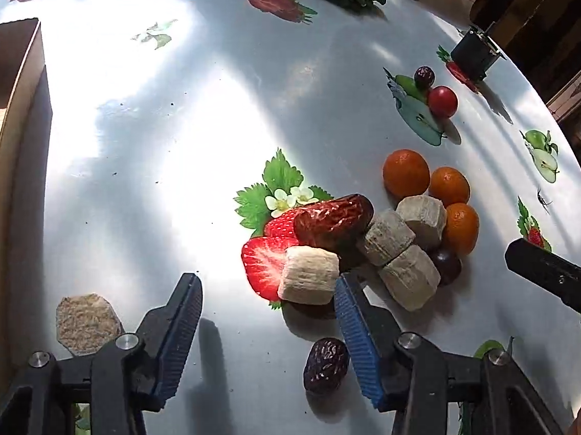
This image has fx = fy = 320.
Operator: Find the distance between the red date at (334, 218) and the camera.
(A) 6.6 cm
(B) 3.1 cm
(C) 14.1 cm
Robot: (C)
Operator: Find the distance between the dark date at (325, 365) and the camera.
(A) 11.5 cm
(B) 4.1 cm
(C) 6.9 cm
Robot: (A)
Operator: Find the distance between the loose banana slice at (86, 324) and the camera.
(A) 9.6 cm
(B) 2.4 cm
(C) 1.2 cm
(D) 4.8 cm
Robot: (A)
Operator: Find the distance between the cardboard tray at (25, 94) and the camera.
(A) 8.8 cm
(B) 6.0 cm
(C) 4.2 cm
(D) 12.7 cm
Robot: (D)
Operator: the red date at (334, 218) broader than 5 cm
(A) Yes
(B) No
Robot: (B)
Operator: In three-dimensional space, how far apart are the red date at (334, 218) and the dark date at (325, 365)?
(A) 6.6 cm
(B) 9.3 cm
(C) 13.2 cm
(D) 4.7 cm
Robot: (A)
